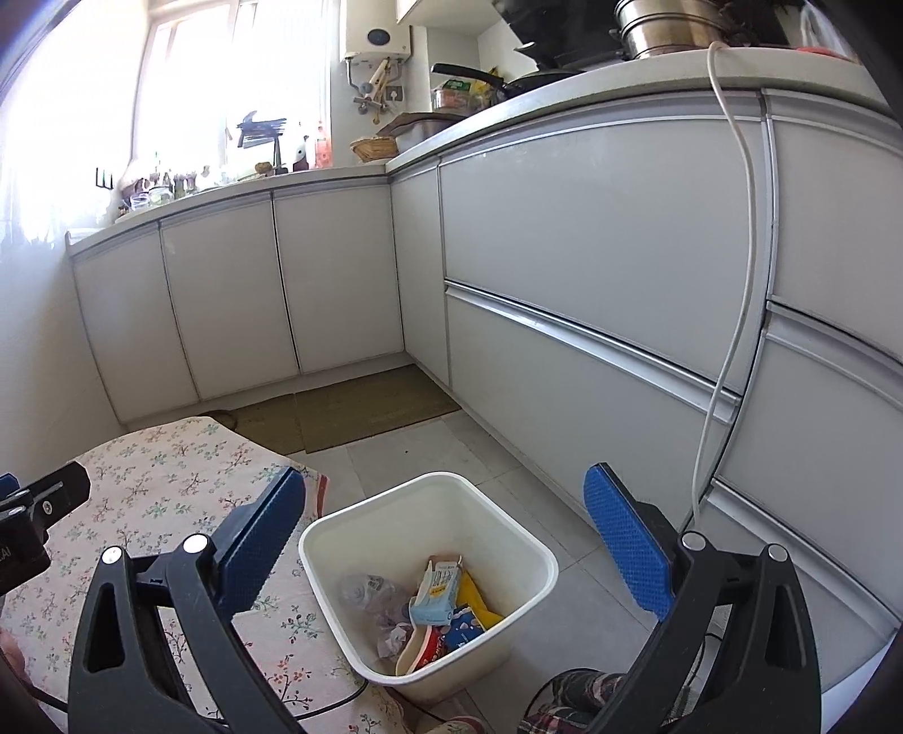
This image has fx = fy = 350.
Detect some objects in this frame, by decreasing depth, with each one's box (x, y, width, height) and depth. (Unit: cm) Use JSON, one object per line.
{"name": "pink bottle", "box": [314, 121, 19, 48], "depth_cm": 137.3}
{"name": "brown floor mat", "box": [229, 365, 230, 91], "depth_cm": 108.1}
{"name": "wicker basket", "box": [350, 136, 49, 27], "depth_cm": 103.2}
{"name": "stainless steel pot", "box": [394, 120, 64, 34], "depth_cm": 85.9}
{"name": "yellow packet", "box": [455, 570, 49, 60], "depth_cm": 42.8}
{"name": "white plastic bin", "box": [299, 473, 259, 231], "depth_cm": 42.4}
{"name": "clear plastic bag", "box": [340, 574, 73, 85], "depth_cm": 41.3}
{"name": "light blue packet", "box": [409, 556, 53, 70], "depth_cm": 38.1}

